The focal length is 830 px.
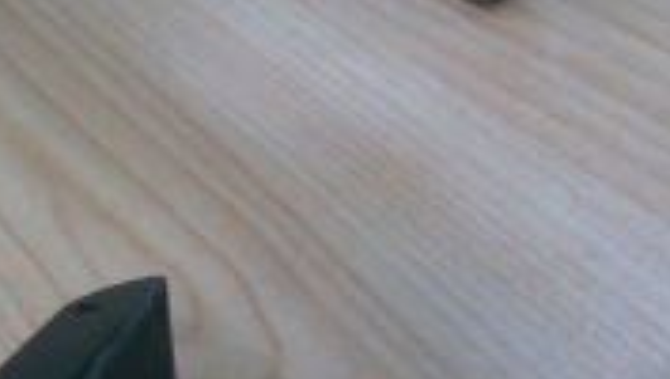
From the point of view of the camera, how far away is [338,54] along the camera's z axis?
0.455 feet

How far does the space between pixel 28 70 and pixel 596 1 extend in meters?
0.096

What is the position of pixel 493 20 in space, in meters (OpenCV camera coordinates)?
(0.027, -0.028, 0.141)

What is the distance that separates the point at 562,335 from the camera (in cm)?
10.8

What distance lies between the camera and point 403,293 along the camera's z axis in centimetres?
11.3

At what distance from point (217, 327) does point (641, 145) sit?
0.069 m

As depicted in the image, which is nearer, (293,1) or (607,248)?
(607,248)

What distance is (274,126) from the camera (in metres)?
0.131

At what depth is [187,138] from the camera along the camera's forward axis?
13.1cm

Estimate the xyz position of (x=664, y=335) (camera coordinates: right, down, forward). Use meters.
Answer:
(0.044, 0.020, 0.107)

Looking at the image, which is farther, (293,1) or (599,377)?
(293,1)

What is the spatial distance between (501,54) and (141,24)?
61mm

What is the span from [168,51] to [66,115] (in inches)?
0.78

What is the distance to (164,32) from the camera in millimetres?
144

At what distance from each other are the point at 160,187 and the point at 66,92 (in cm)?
2.6

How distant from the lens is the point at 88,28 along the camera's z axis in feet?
0.477

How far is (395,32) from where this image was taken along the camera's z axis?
5.55 inches

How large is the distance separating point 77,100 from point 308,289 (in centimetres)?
5.2

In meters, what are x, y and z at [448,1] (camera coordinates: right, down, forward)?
(0.020, -0.032, 0.145)

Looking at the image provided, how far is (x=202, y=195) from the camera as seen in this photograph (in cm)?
12.5
